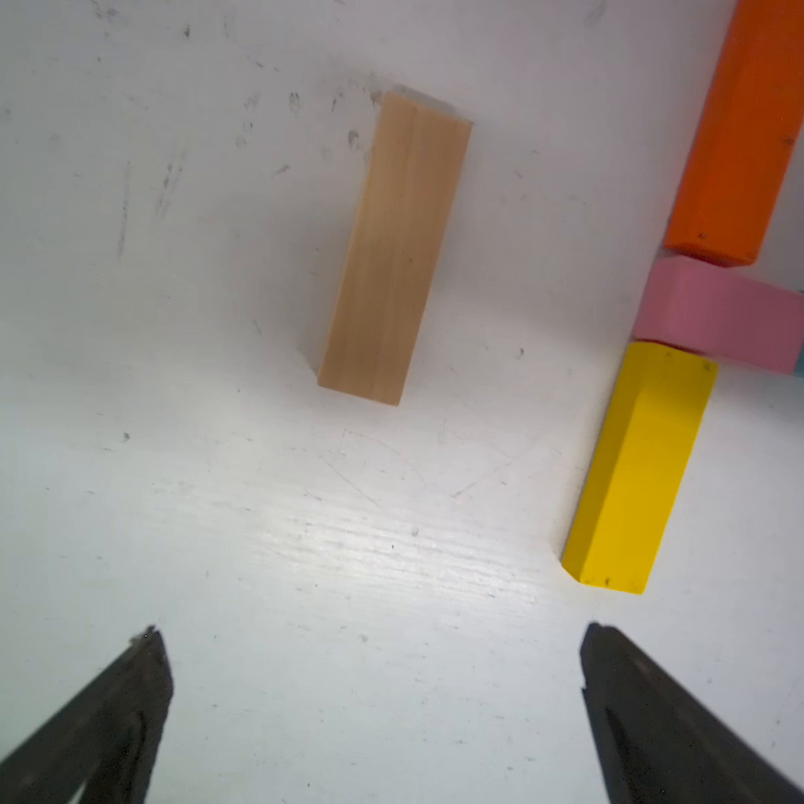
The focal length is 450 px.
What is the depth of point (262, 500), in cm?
16.4
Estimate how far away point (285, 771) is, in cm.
18.5
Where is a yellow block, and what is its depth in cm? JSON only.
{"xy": [665, 378], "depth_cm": 16.0}
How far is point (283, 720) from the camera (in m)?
0.18
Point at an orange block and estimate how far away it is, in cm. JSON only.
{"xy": [781, 31], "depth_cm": 14.6}
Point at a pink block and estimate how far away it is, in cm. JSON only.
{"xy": [709, 311], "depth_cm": 15.9}
